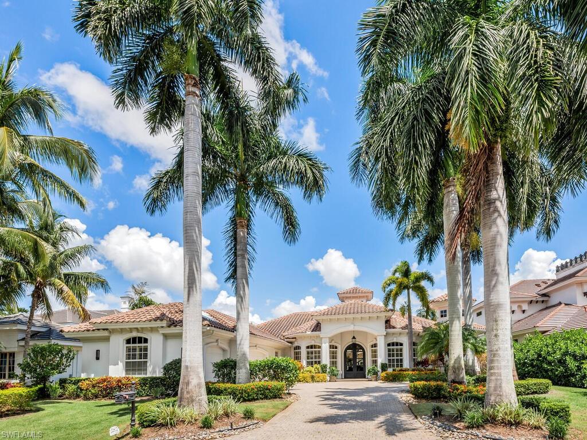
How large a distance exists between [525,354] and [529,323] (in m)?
8.30

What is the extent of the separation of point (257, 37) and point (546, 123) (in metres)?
9.75

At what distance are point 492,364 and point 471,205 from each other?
4017 mm

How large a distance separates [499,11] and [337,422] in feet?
39.8

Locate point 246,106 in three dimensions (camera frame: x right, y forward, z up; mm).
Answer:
(-1877, 17125, 4517)

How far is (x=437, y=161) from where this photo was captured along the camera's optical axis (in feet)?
43.9

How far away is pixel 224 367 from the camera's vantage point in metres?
18.1

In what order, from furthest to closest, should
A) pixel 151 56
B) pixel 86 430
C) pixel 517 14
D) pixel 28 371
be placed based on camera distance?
pixel 28 371, pixel 151 56, pixel 86 430, pixel 517 14

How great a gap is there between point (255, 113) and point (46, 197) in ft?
27.1

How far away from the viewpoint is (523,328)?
2678cm

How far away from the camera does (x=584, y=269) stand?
28531mm

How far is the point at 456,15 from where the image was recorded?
1178 cm

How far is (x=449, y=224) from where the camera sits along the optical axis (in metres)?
15.2

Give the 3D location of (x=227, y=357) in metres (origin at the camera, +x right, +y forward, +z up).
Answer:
(-3.38, 22.03, -7.01)

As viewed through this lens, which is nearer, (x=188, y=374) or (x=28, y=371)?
(x=188, y=374)

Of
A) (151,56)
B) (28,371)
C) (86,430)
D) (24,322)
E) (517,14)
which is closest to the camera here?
(517,14)

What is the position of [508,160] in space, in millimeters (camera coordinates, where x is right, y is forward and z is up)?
(6702, 13469, 1852)

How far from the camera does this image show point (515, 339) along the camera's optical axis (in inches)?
1185

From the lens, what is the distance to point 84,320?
2184 centimetres

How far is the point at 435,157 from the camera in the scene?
43.0 ft

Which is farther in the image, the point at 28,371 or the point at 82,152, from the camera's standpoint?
the point at 28,371

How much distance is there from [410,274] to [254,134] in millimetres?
17850

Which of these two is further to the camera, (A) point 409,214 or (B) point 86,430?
(A) point 409,214
